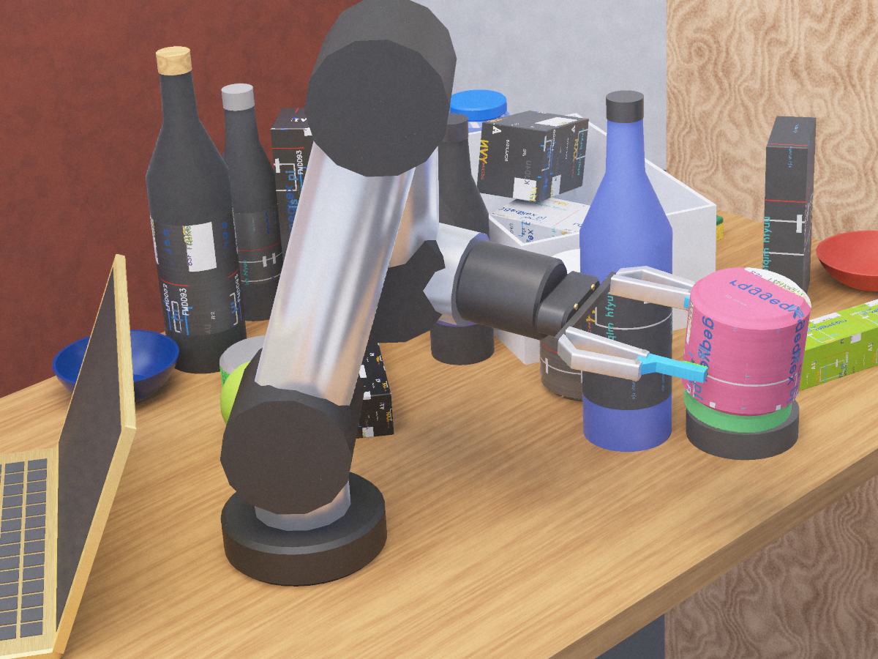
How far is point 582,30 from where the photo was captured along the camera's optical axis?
4.626 metres

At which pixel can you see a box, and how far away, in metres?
(789, 198), 1.709 metres

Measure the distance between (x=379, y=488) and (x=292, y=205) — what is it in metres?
0.346

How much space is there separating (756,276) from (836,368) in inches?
13.10

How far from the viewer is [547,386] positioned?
1.641 metres

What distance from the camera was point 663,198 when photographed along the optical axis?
5.913 ft

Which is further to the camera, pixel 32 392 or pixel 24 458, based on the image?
pixel 32 392

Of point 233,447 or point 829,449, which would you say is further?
point 829,449

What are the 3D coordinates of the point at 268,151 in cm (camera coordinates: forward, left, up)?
(230.1, 21.5, 22.3)

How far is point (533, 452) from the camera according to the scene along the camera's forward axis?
1.553 meters

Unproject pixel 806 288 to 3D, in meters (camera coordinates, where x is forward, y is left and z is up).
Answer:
(1.798, -0.361, 0.041)

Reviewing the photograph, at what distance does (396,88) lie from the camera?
1218 mm

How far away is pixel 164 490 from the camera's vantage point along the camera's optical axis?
5.005 feet

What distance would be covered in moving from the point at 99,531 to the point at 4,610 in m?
0.136

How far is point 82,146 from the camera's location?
2.106 m

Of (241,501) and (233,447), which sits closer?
(233,447)

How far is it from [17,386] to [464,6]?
284.4 centimetres

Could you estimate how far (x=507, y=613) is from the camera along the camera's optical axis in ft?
4.397

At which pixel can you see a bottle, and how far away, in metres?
[193, 226], 1.653 metres
